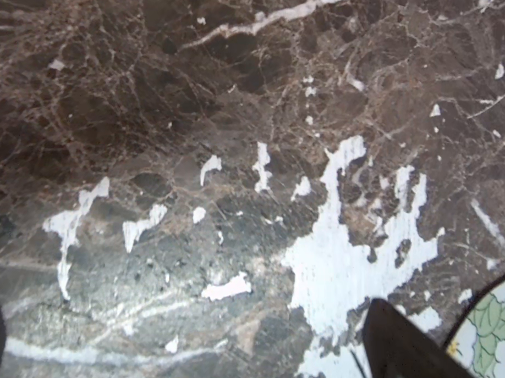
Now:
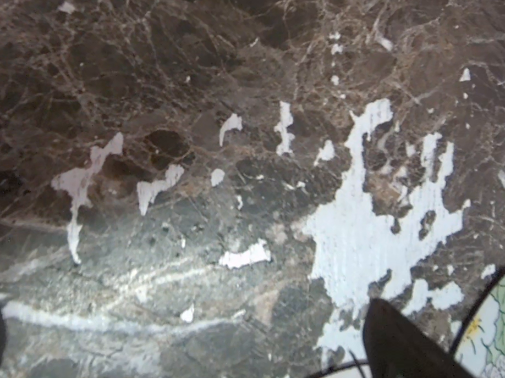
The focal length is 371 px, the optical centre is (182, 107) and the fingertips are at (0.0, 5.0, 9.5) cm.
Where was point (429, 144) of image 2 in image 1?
[402, 176]
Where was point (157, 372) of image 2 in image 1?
out of view
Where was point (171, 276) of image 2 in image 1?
[156, 309]
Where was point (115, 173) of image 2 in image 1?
[102, 215]
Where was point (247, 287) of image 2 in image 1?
[229, 318]
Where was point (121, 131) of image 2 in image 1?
[108, 175]
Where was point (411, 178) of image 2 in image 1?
[386, 209]
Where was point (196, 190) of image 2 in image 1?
[178, 228]
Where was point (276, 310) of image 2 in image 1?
[258, 339]
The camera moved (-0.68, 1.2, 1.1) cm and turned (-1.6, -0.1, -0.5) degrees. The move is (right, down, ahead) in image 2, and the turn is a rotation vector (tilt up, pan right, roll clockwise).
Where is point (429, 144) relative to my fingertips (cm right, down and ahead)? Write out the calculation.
Match in image 1: (402, 176)
Lens distortion: small
With the camera's turn undone = (402, 176) rotated by (1.6, 0.1, 0.5) degrees = (401, 167)
Parallax in x = 401 - 429 = -28 px
Pixels from centre = 401 - 182 = 219 px
Depth = (focal length · move right - pixels from centre · move ahead) / parallax = (371 · (-0.68) - 219 · 1.1) / (-28) = (-252.28 - 240.9) / (-28) = -493.18 / (-28) = 17.6 cm
Right of the camera ≈ 11.8 cm
Down from the camera ≈ 1.6 cm
Offset = (right, down, depth) - fingertips = (11.8, 1.6, 17.6) - (0.0, 5.0, 9.5) = (11.8, -3.4, 8.1) cm
Between the fingers? no
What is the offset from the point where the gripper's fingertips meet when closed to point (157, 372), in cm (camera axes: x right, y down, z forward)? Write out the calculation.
Match in image 1: out of view, so can't triangulate
Depth ≈ 14.2 cm
Right of the camera ≈ -1.0 cm
Down from the camera ≈ 9.5 cm
Offset = (right, down, depth) - fingertips = (-1.0, 9.5, 14.2) - (0.0, 5.0, 9.5) = (-1.0, 4.5, 4.7) cm
Between the fingers? no
